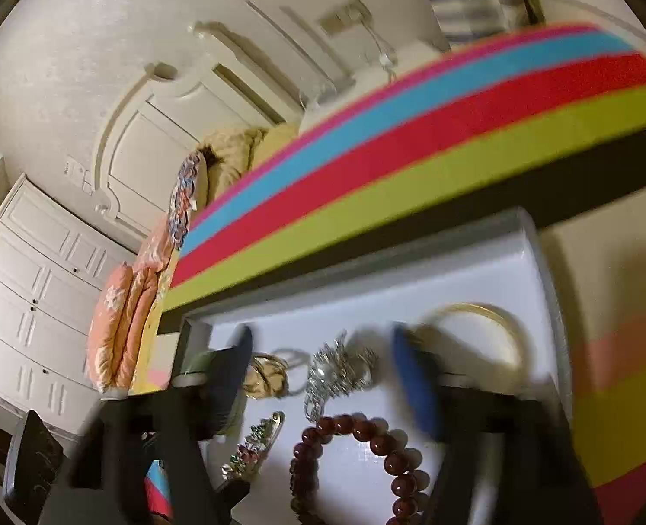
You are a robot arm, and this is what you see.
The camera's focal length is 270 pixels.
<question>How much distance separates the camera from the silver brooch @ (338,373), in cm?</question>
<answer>13.1 cm</answer>
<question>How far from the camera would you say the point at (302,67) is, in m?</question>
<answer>0.781 m</answer>
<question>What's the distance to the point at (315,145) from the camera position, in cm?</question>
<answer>30.2 cm</answer>
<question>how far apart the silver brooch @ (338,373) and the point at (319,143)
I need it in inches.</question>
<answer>10.4 in</answer>
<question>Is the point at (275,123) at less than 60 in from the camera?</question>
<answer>Yes</answer>
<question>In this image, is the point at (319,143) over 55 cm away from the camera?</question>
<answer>No</answer>
